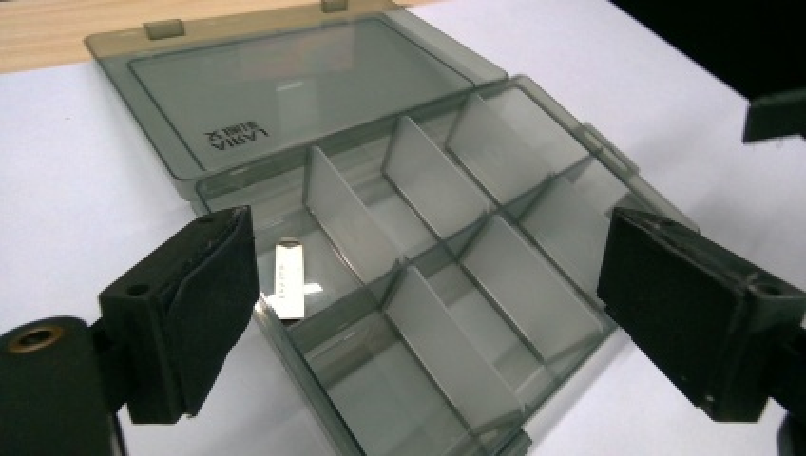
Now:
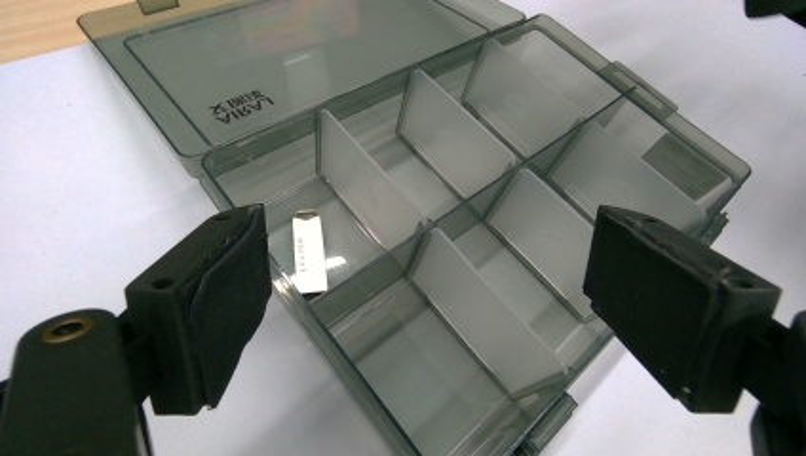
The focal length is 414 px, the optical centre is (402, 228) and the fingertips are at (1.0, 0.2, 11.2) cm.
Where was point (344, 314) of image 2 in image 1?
[319, 342]
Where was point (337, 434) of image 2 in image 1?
out of view
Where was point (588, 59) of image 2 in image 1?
[562, 119]
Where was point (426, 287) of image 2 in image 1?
[399, 321]
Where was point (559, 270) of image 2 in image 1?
[526, 313]
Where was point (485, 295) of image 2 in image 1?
[453, 332]
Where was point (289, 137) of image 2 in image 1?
[280, 169]
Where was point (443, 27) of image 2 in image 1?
[432, 76]
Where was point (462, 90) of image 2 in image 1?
[446, 136]
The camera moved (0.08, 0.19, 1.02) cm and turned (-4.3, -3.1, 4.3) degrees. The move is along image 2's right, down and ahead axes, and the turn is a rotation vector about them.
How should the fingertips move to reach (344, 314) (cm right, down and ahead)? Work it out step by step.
In image 1: (319, 342)
Lens distortion: small
Corrected for the turn = (319, 342) rotated by (4.3, 3.1, -4.3) degrees = (351, 313)
Parallax in x = 351 - 344 = 7 px, too small to triangulate
Depth by eye ≈ 15.3 cm
Right of the camera = (x - centre x) · depth / focal length = (344 - 402) · 15.3 / 414 = -2.1 cm
Down from the camera = (y - centre y) · depth / focal length = (314 - 228) · 15.3 / 414 = 3.2 cm
Offset = (right, down, depth) - fingertips = (-2.1, 3.2, 15.3) - (1.0, 0.2, 11.2) = (-3.1, 3.0, 4.1) cm
Is that point where the fingertips would close? no
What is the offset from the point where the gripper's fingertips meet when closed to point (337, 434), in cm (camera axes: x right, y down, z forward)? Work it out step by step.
In image 1: out of view, so can't triangulate
Depth by eye ≈ 14.0 cm
Right of the camera = (x - centre x) · depth / focal length = (337 - 402) · 14.0 / 414 = -2.2 cm
Down from the camera = (y - centre y) · depth / focal length = (434 - 228) · 14.0 / 414 = 7.0 cm
Offset = (right, down, depth) - fingertips = (-2.2, 7.0, 14.0) - (1.0, 0.2, 11.2) = (-3.2, 6.8, 2.8) cm
Is that point where the fingertips would close? no
